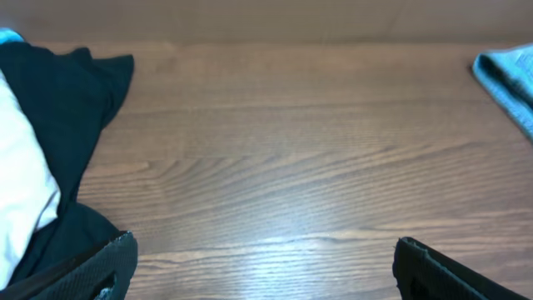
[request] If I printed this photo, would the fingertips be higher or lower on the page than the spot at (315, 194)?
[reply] The fingertips are lower in the photo.
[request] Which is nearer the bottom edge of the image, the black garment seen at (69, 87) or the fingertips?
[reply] The fingertips are closer to the bottom edge than the black garment seen at (69, 87).
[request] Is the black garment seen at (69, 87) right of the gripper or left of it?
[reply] The black garment seen at (69, 87) lies to the gripper's left.
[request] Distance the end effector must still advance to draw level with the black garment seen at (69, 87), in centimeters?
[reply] Along the tool axis, the black garment seen at (69, 87) sits beyond the tool tip by 32.0 cm.
